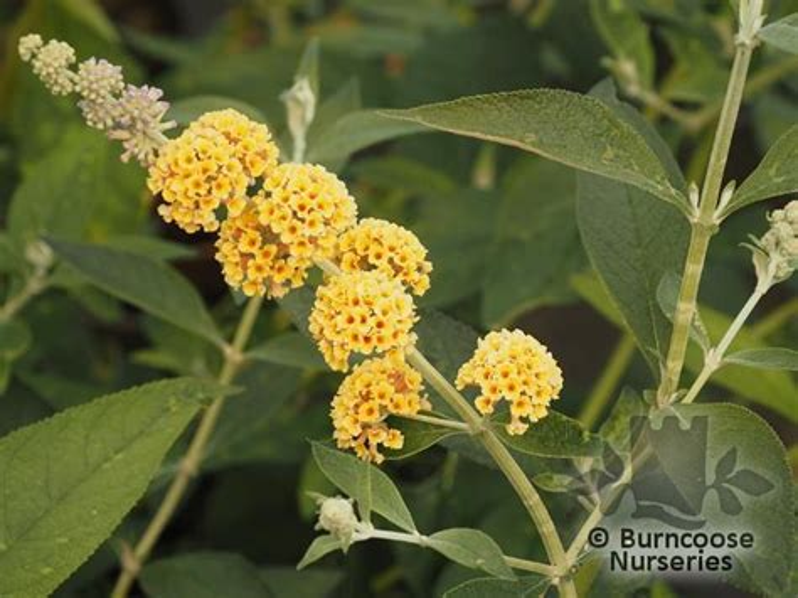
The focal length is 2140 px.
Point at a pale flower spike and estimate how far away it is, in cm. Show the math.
Pixel: (101, 96)
Endpoints: (21, 37), (165, 142)
Apparent size = √((165 − 21)² + (142 − 37)²) = 178 px
Physical size ≈ 3.9 cm
Distance = focal length × physical size ÷ apparent size = 2140 × 3.9 ÷ 178 = 46.9 cm
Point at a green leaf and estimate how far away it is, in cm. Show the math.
Pixel: (556, 133)
Endpoints: (384, 113), (684, 197)
Apparent size = √((684 − 384)² + (197 − 113)²) = 312 px
Physical size ≈ 6.8 cm
Distance = focal length × physical size ÷ apparent size = 2140 × 6.8 ÷ 312 = 46.6 cm
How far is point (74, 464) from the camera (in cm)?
51.8
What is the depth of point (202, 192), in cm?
45.9
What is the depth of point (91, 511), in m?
0.51
